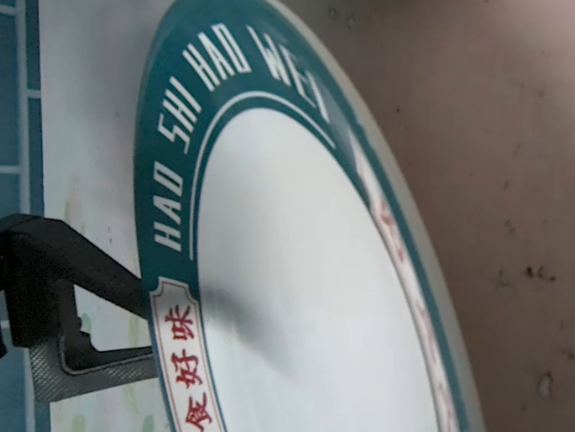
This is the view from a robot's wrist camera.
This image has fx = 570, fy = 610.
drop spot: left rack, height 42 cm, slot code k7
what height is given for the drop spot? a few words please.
42 cm
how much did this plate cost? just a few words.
can't tell from the photo
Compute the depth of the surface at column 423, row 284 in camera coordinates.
8.0 cm.
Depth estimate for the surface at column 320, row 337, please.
15.2 cm.
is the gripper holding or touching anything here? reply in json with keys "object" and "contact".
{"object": "plate", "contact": true}
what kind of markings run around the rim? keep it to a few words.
white capital letters and red chinese characters
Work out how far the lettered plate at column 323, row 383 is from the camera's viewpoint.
15.3 cm.
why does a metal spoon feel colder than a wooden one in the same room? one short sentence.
metal conducts heat away from your hand faster than wood does.
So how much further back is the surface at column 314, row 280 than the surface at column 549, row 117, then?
5.7 cm.
